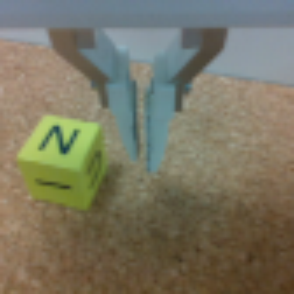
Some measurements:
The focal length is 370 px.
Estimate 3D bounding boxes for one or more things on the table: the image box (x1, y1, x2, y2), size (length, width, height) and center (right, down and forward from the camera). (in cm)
1. yellow letter cube: [18, 116, 108, 210], [3.5, 3.5, 3.5], [-4.4, 1.0, 20.6] cm

